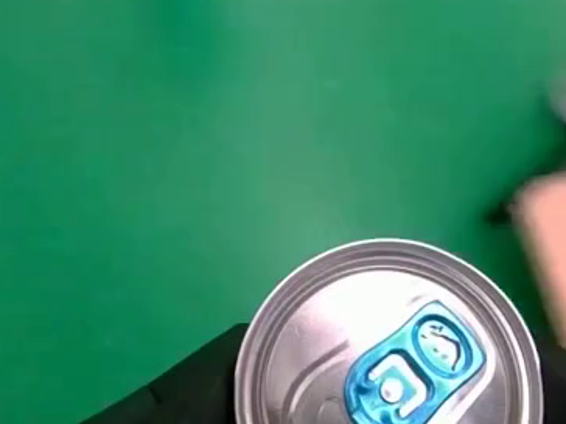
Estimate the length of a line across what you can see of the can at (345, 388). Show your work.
Physical size ≈ 4.8 cm
Edge pixels: (235, 388), (541, 388)
Size in pixels = 541 − 235 = 306 px
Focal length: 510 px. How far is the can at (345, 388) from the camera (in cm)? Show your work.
Depth = focal length × physical size / size in pixels = 510 × 4.8 / 306 = 8.0 cm
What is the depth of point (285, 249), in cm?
28.4
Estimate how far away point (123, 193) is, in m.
0.28
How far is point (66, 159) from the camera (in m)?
0.28
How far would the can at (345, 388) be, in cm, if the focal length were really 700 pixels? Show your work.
Depth = focal length × physical size / size in pixels = 700 × 4.8 / 306 = 11.0 cm
